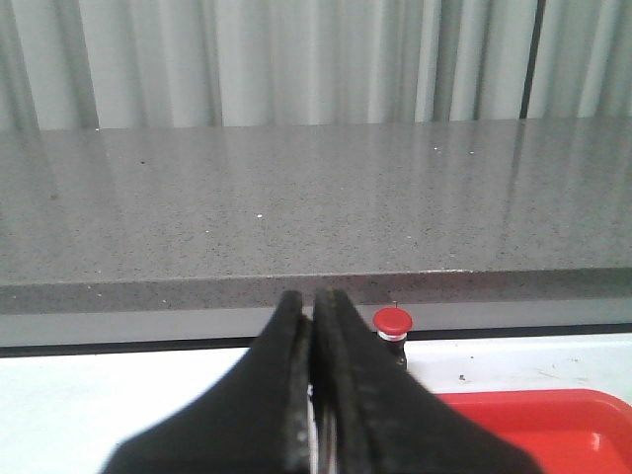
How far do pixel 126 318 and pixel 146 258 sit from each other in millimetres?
71

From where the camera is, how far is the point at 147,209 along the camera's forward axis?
0.701 metres

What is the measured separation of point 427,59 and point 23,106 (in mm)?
926

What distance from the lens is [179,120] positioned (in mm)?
1123

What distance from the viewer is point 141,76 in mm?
1099

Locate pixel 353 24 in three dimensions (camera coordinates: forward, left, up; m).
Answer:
(1.056, -0.078, 0.414)

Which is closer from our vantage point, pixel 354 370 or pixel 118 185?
pixel 354 370

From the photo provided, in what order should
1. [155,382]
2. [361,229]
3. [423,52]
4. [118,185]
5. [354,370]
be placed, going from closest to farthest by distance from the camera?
[354,370] < [155,382] < [361,229] < [118,185] < [423,52]

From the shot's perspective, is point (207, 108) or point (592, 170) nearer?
point (592, 170)

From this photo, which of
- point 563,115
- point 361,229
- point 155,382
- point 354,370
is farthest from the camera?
point 563,115

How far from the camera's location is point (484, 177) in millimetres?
799

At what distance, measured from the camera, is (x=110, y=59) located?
1058mm

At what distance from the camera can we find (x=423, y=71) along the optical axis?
1086 millimetres

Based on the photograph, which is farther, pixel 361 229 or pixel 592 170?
pixel 592 170

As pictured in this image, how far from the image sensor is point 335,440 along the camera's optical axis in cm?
8.2

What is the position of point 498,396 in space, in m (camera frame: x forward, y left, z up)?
(0.449, -0.167, -0.167)

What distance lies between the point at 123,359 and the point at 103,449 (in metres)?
0.122

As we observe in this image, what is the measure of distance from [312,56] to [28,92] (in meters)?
0.652

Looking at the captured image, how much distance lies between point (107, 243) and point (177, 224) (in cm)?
9.0

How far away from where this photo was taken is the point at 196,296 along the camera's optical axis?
1.768 ft

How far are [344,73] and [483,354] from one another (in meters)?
0.745

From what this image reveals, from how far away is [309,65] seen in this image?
3.505 ft

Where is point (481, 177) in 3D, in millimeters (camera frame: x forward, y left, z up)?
(800, -271, 62)
